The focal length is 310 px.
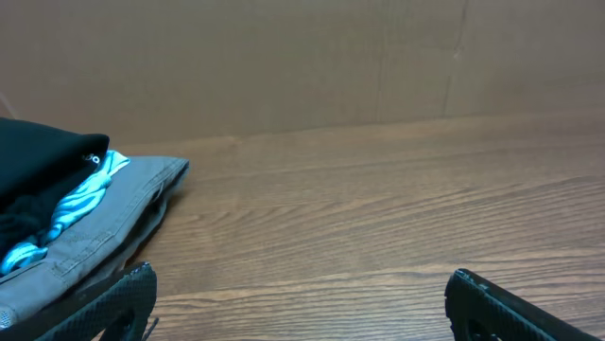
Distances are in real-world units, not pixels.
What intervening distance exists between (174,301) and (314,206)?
0.634 ft

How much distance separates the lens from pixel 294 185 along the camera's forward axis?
0.45 m

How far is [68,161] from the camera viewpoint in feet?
1.03

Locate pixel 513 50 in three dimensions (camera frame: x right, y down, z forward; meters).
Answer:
(0.402, -0.231, 0.582)

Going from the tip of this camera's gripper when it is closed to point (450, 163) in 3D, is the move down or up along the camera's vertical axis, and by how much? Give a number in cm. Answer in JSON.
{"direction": "up", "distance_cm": 4.7}

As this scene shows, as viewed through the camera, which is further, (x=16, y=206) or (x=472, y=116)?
(x=472, y=116)

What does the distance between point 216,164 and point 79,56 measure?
0.28 metres

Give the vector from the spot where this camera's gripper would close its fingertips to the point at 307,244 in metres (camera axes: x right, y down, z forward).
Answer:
(0.005, 0.047, 0.245)

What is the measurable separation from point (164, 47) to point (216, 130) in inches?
6.53

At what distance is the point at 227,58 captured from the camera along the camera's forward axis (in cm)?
52.7

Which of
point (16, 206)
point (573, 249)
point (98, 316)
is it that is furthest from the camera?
point (573, 249)

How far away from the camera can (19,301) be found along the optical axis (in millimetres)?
201

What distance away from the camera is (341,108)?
0.60 metres

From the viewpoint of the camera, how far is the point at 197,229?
0.37 m

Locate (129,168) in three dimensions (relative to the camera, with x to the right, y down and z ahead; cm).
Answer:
(-21.6, -0.4, 37.6)

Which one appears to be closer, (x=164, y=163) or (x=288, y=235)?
(x=288, y=235)

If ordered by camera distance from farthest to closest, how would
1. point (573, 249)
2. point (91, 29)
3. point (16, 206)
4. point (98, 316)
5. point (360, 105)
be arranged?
point (360, 105), point (91, 29), point (573, 249), point (16, 206), point (98, 316)

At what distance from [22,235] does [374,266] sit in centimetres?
31.1

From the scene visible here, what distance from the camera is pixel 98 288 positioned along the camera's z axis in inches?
2.85

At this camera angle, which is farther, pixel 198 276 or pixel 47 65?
pixel 47 65

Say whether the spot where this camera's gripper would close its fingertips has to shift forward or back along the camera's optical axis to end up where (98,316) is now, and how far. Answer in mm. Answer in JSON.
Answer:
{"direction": "back", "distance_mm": 25}

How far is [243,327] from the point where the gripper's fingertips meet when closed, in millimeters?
198

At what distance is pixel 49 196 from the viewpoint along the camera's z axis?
11.31 inches

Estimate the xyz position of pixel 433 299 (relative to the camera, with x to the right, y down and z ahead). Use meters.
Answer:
(0.116, 0.115, 0.274)

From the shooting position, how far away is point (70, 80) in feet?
1.69

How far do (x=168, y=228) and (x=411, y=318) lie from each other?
286mm

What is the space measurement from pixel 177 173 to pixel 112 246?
0.437ft
